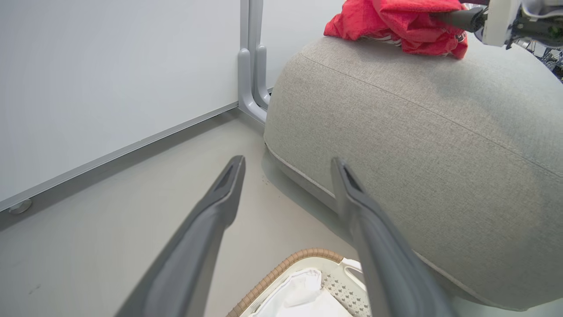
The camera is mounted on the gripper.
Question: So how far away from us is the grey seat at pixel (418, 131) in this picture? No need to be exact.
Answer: 29 cm

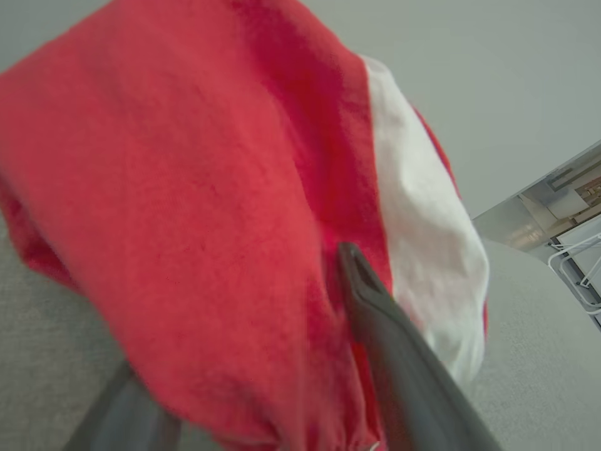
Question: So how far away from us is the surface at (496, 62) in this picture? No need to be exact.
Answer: 50 cm

